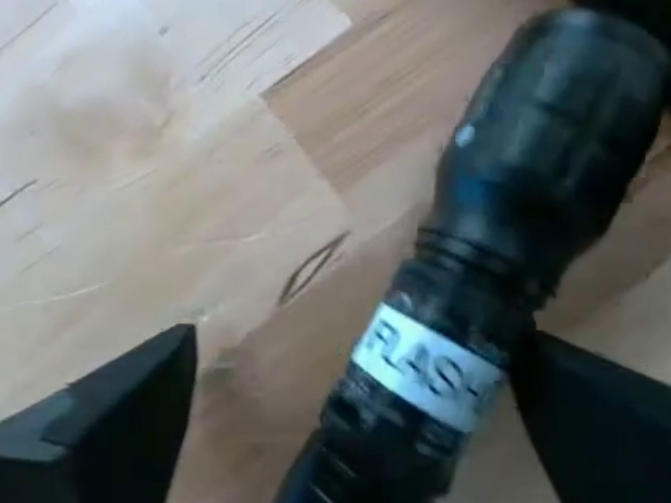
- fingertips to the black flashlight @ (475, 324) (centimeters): 3.0
